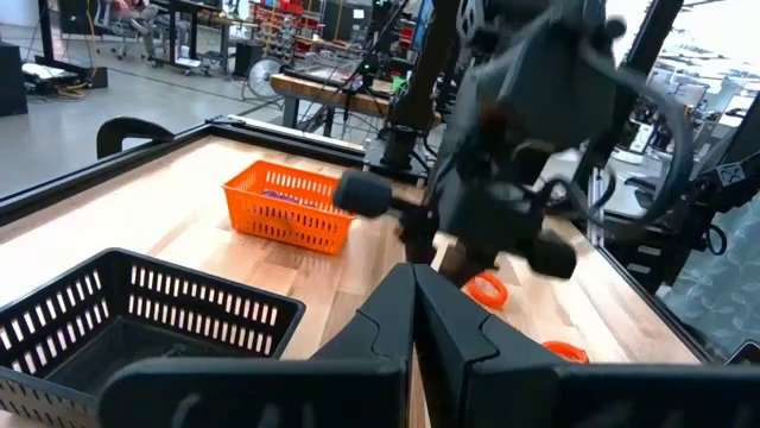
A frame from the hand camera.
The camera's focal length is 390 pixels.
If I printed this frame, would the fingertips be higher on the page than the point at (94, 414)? Yes.
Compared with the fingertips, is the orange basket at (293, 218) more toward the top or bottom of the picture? The orange basket at (293, 218) is closer to the top edge than the fingertips.
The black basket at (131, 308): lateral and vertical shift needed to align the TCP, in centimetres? 20.4 cm to the left and 11.0 cm down should do it.
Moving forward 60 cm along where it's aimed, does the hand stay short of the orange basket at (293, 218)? no
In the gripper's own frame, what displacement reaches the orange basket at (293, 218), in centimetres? In the end effector's own frame, reaching the orange basket at (293, 218) takes a move of 11.0 cm to the left, 9.1 cm down and 30.5 cm forward.
